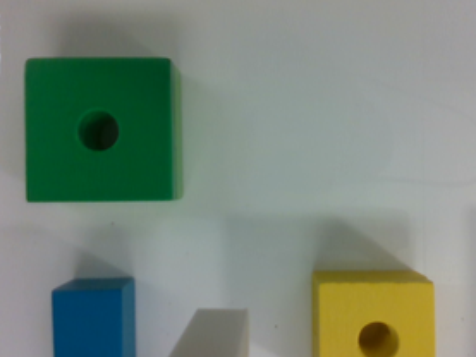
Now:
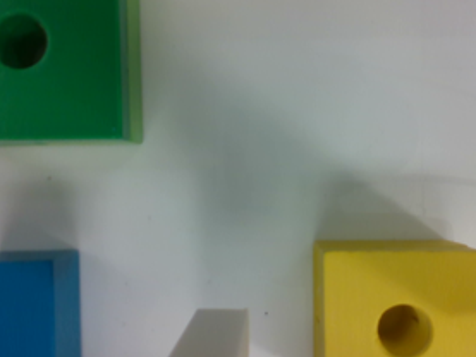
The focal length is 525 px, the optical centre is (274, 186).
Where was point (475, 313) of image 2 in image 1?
[430, 328]
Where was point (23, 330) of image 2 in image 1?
[99, 340]
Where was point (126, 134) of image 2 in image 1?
[174, 196]
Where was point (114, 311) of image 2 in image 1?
[160, 324]
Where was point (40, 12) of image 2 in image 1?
[113, 110]
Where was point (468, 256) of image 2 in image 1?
[425, 286]
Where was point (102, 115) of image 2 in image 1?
[157, 184]
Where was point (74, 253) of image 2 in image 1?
[131, 280]
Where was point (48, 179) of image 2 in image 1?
[111, 224]
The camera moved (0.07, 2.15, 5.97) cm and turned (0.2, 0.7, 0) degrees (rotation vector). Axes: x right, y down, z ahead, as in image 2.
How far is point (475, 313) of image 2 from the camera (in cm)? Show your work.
Match in image 1: (430, 328)
Lens distortion: small
Corrected for the turn = (430, 328) rotated by (-0.2, -0.7, 0) degrees = (423, 329)
Shift in x = 423 − 475 = -52 px
Pixels from centre = 423 − 274 = 149 px
Depth = (focal length × move right − pixels from centre × move ahead) / shift = (525 × 0.07 − 149 × 5.97) / (-52) = (36.75 − 889.53) / (-52) = -852.78 / (-52) = 16.4 cm
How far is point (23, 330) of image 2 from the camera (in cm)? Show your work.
Match in image 1: (99, 340)
Lens distortion: small
Corrected for the turn = (99, 340) rotated by (-0.2, -0.7, 0) degrees = (92, 343)
Shift in x = 92 − 23 = 69 px
Pixels from centre = 92 − 274 = -182 px
Depth = (focal length × move right − pixels from centre × move ahead) / shift = (525 × 0.07 − (-182) × 5.97) / 69 = (36.75 − (-1086.54)) / 69 = 1123.29 / 69 = 16.3 cm
